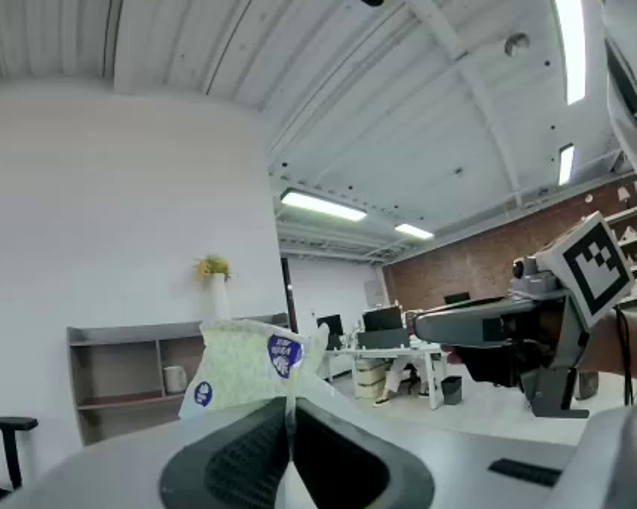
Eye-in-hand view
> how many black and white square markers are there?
just one
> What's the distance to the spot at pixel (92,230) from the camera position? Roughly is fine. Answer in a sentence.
The spot at pixel (92,230) sits 66 centimetres from the camera.
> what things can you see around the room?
a soft pack, grey shelf, flowers in a white vase, desk, monitors, bin, ceiling lights
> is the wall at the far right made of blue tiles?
no, it's reddish-brown brick
